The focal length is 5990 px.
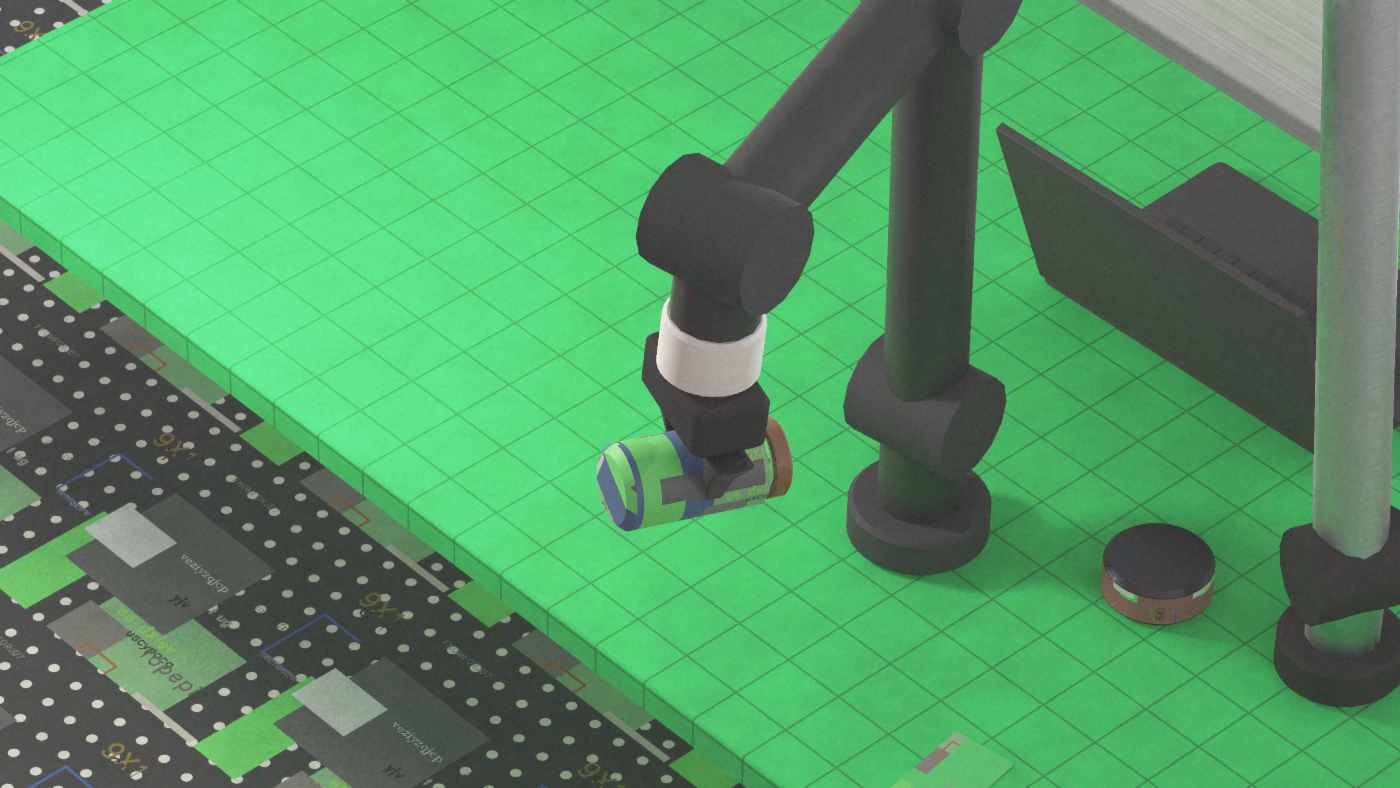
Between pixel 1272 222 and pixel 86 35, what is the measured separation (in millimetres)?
1011

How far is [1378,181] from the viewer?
420.8 centimetres

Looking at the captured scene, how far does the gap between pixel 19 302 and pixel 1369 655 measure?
1775 millimetres

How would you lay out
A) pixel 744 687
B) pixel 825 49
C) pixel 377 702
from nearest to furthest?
pixel 825 49
pixel 744 687
pixel 377 702

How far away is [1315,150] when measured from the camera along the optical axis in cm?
502.7

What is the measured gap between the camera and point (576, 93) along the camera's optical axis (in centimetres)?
499.2

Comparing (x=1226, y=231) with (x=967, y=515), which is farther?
(x=1226, y=231)

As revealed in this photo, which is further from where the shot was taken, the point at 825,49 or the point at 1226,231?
the point at 1226,231

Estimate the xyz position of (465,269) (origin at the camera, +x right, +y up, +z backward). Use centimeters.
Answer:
(-18.9, 10.0, -481.3)

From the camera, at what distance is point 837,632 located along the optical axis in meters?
4.493

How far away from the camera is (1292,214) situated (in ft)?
15.970

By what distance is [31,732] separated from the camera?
5303mm

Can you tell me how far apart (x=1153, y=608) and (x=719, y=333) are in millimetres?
526

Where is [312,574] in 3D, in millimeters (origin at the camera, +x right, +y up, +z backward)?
(-354, -165, -5468)

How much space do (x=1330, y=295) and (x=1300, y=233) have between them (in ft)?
1.926

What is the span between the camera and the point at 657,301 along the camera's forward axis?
15.705ft

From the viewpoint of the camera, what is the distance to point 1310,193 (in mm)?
4908

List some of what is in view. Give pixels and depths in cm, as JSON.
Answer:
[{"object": "jar", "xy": [676, 479], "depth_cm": 421.1}, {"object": "laptop", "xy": [1186, 279], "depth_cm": 459.2}]
